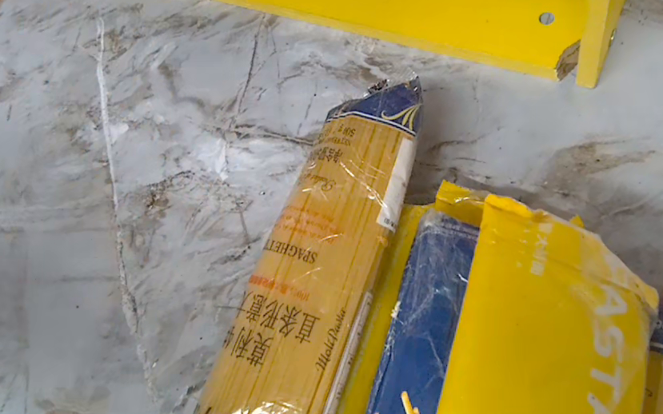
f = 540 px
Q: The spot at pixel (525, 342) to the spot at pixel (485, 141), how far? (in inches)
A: 6.3
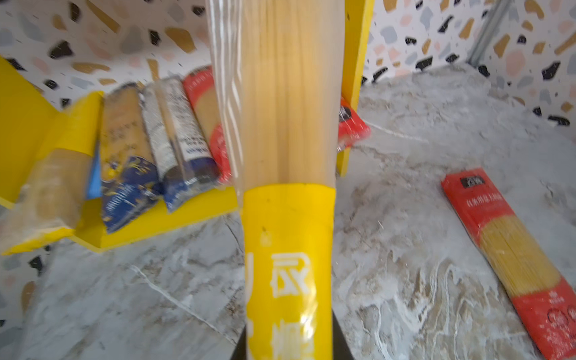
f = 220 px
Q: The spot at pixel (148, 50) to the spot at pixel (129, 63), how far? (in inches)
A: 2.2
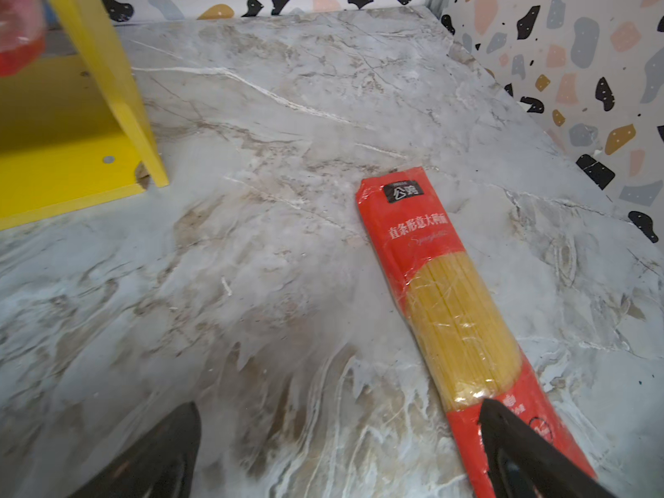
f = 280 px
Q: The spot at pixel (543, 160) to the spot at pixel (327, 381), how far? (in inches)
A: 15.8
